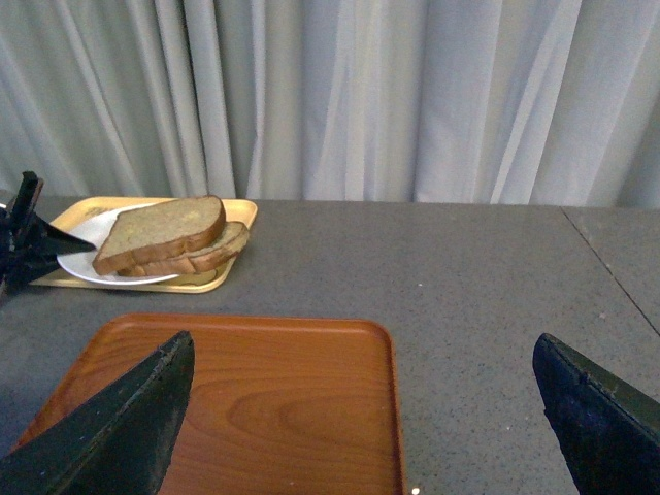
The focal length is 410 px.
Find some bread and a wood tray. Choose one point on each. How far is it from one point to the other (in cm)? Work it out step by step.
Bread: at (161, 231), depth ≈ 47.8 cm
Wood tray: at (241, 210), depth ≈ 66.0 cm
Offset in the image plane ≈ 6.9 cm
Depth offset = 66.0 - 47.8 = 18.2 cm
Total distance = √(offset in the image plane² + depth offset²) = √(6.9² + 18.2²) = 19.5 cm
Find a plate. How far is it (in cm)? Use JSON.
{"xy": [93, 231], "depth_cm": 57.0}
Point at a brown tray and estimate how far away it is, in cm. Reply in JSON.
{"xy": [292, 413], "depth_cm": 35.4}
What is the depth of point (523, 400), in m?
0.37
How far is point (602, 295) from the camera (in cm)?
48.3
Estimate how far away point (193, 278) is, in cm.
50.8
